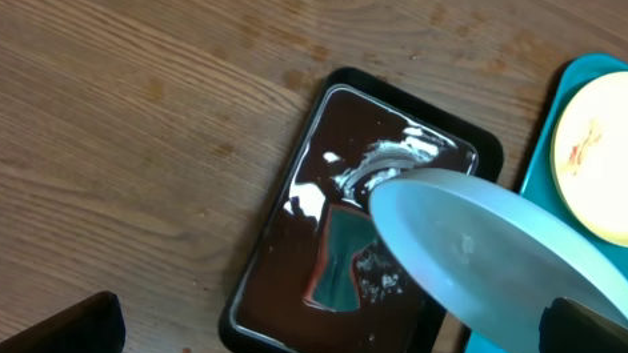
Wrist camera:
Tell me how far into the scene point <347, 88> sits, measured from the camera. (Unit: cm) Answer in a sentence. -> Along the camera's viewing axis, point <347, 88> is 42.4 cm out.
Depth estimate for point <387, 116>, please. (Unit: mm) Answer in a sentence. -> Point <387, 116> is at a depth of 428 mm.
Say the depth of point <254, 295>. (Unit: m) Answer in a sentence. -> Point <254, 295> has a depth from the camera of 0.408 m.
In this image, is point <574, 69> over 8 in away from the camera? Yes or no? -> yes
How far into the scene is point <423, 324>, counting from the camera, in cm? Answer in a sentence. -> In camera coordinates, point <423, 324> has a depth of 41.9 cm.
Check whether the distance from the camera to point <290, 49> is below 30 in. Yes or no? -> yes
